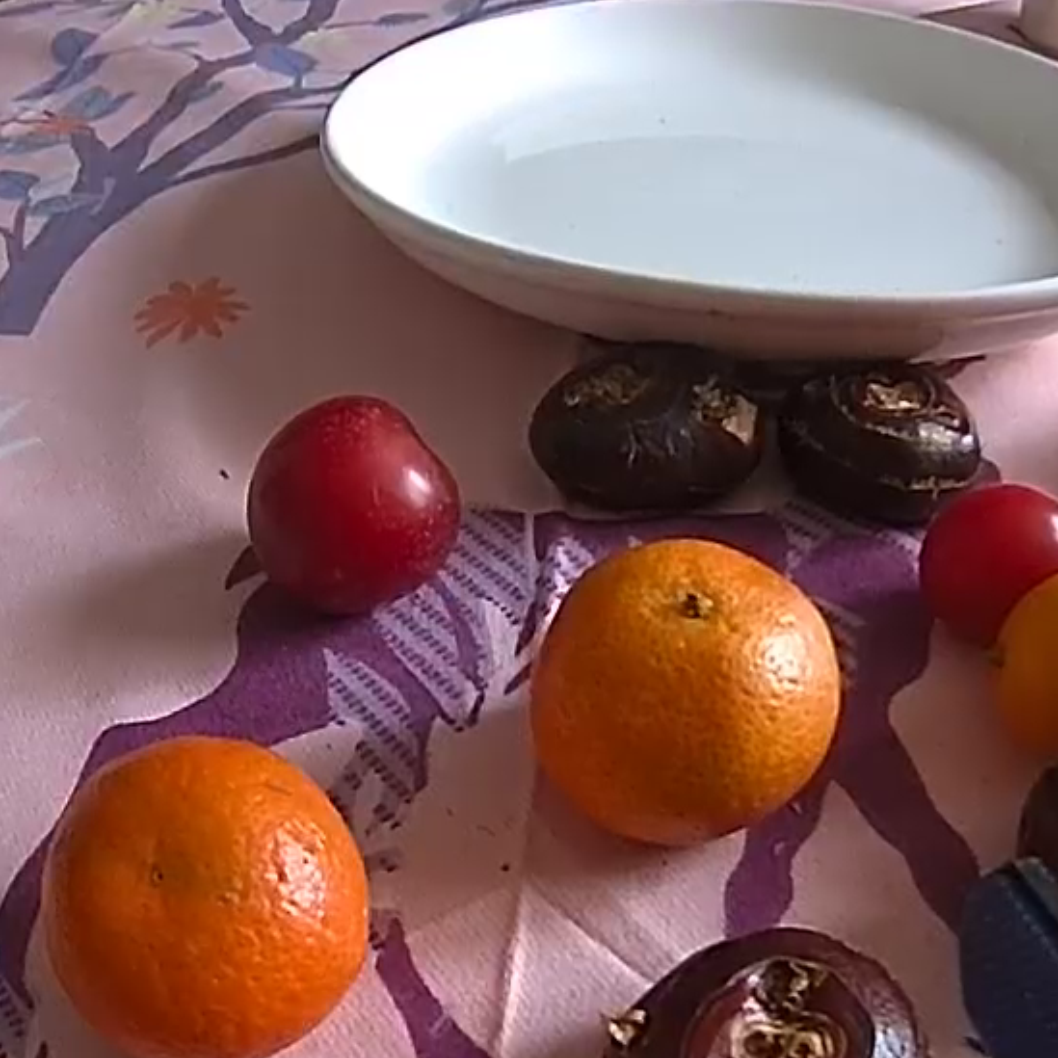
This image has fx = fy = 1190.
With the camera turned upside down around its lens axis, which side of the dark brown fruit at <877, 440> would the dark red round fruit at <353, 502> be on, right or left? -> right
If you covered the half of the photo that doesn't show the dark red round fruit at <353, 502>, which half would stay visible, left or right? -> left
